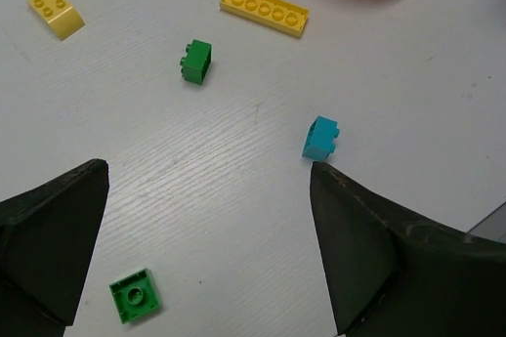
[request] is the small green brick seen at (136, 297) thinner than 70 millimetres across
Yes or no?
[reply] Yes
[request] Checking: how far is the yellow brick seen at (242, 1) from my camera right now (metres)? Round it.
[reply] The camera is 0.43 metres from the yellow brick seen at (242, 1).
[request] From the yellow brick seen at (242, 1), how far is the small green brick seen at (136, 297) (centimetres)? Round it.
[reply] About 32 centimetres apart.
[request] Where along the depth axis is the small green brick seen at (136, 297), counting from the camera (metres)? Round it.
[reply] 0.31 metres from the camera.
